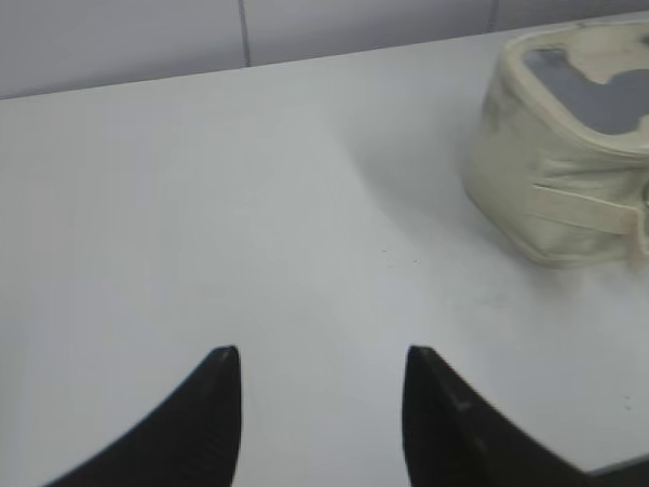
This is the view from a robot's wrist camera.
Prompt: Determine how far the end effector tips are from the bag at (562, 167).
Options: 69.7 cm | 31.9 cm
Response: 31.9 cm

